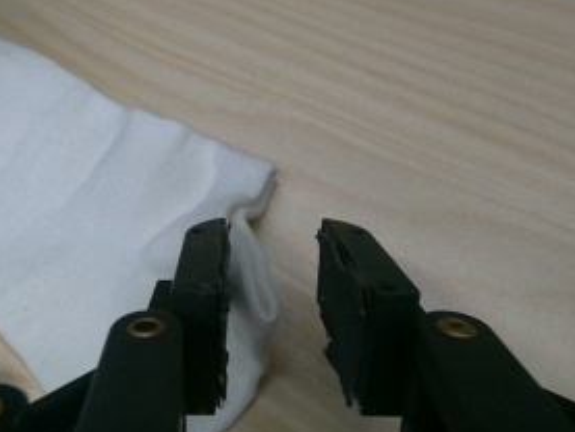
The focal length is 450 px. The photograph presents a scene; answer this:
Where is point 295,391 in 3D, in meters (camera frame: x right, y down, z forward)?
(0.002, 0.045, 0.116)

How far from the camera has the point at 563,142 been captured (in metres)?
0.147

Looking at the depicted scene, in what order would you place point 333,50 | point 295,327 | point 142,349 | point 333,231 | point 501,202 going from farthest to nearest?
1. point 333,50
2. point 501,202
3. point 295,327
4. point 333,231
5. point 142,349

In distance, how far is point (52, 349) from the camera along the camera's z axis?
0.332 feet

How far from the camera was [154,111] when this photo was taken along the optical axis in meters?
0.154

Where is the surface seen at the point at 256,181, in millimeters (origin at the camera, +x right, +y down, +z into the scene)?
(-10, -10, 135)

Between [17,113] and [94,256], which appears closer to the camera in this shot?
[94,256]

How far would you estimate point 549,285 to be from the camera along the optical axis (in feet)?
0.420

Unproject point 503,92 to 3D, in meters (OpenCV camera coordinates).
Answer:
(0.069, -0.040, 0.155)

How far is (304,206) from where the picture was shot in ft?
0.454

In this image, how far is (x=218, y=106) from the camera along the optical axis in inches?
6.08

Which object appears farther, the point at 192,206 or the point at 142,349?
the point at 192,206

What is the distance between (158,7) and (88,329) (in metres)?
0.132

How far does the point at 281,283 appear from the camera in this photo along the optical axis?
0.404 ft

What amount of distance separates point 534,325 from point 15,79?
18.1 cm

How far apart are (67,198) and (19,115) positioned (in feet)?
0.127

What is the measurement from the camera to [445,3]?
0.566ft

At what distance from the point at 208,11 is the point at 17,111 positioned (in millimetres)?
80

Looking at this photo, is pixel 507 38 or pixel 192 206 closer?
pixel 192 206

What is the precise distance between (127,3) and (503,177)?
152 millimetres

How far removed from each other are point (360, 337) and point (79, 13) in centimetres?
17.2

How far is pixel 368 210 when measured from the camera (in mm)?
138

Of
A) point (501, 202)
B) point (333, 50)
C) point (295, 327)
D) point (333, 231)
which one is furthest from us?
point (333, 50)
